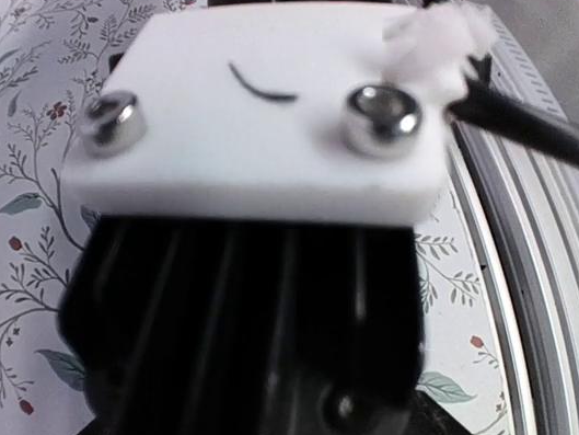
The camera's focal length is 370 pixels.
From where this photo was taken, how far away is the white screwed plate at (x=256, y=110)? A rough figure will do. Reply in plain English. Looking through the camera, the white screwed plate at (x=256, y=110) is about 34 millimetres away.
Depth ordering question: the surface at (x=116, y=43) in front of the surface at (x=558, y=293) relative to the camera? no
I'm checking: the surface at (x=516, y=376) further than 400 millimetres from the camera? no
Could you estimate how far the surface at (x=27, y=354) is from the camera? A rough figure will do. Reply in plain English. By my estimate, the surface at (x=27, y=354) is 135 millimetres from the camera.
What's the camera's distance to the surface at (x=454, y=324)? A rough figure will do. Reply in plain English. The surface at (x=454, y=324) is at a depth of 174 millimetres.
